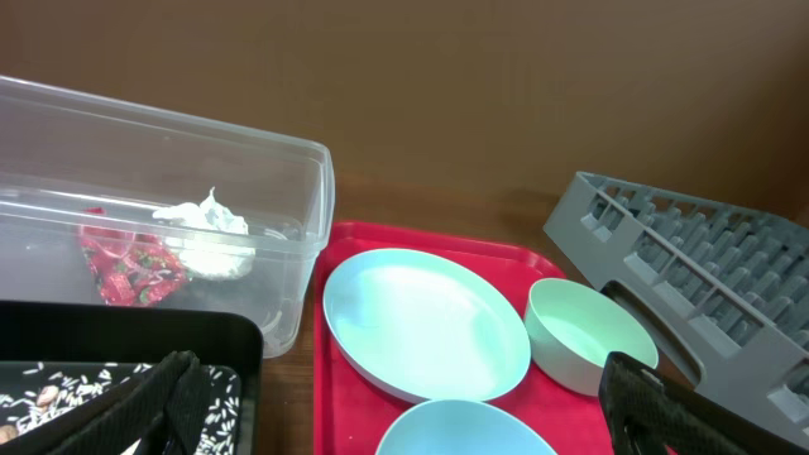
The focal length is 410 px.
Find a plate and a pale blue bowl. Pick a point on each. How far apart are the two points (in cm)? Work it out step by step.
Plate: pixel (427, 329), depth ≈ 36.8 cm
Pale blue bowl: pixel (448, 427), depth ≈ 25.2 cm
Offset across the image ≈ 3.3 cm
Depth offset = 36.8 - 25.2 = 11.6 cm
Straight-line distance = √(offset across the image² + depth offset²) = √(3.3² + 11.6²) = 12.1 cm
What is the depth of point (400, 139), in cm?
61.0
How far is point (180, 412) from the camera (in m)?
0.084
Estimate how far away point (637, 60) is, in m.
0.611
